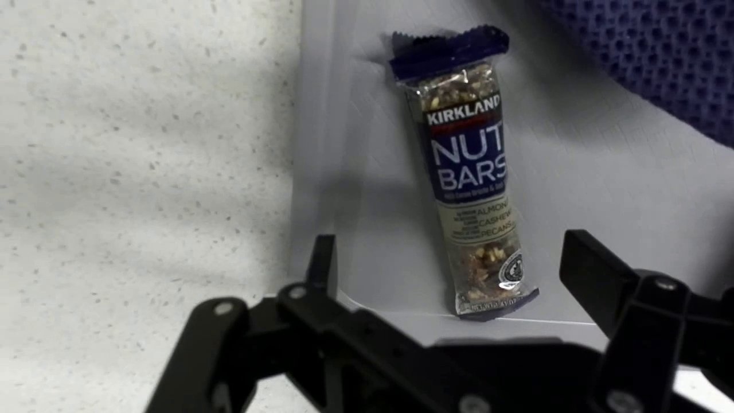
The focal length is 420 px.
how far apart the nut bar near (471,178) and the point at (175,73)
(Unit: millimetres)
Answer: approx 132 mm
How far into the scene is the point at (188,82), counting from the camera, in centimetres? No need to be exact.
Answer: Its depth is about 18 cm.
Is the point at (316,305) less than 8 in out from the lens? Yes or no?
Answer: yes
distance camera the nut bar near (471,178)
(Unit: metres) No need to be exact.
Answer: Approximately 0.18 m.
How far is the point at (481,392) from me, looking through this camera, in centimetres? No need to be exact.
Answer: I'd say 7 cm.
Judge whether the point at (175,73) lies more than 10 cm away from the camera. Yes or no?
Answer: yes
